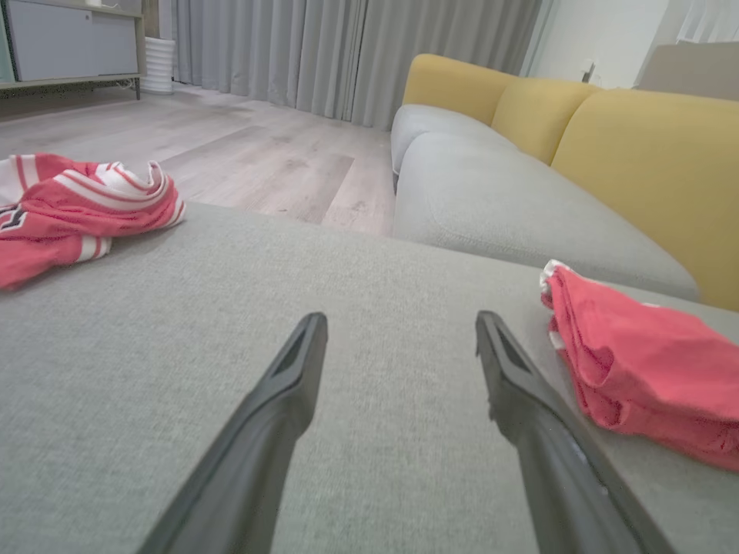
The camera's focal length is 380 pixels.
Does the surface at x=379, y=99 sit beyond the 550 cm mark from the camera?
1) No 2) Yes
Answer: 1)
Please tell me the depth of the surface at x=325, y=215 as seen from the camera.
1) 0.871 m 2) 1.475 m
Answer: 2)
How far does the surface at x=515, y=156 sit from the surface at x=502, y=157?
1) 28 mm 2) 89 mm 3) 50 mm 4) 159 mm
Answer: 4)
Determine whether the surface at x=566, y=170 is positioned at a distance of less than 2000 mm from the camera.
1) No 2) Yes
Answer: 2)
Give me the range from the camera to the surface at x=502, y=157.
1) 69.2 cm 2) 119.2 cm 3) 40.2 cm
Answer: 2)
